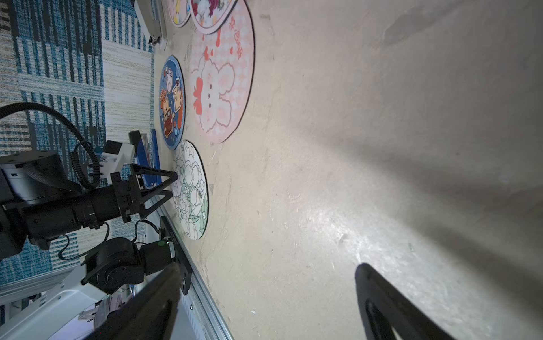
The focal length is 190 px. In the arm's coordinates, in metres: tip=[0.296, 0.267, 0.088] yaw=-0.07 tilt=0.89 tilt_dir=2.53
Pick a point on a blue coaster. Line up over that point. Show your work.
Blue coaster: pixel (172, 85)
Where the gripper would land: (341, 236)
Gap right in the picture ≈ -0.367 m
Gap up in the picture ≈ 0.196 m
Picture right, in the arm's axes = (cos(yaw), sin(yaw)) = (cos(-0.07), sin(-0.07)) = (0.998, -0.070)
Picture up, in the arm's axes = (-sin(yaw), cos(yaw)) = (0.070, 0.998)
Move = gap right × picture right + gap up × picture up = -0.367 × (0.998, -0.070) + 0.196 × (0.070, 0.998) = (-0.353, 0.221) m
New position = tip + move = (0.296, 0.267) + (-0.353, 0.221) = (-0.057, 0.488) m
Length of the move = √((-0.353)² + 0.221²) = 0.416 m
Already lined up (within 0.02 m)? 0.416 ≥ 0.02, so no
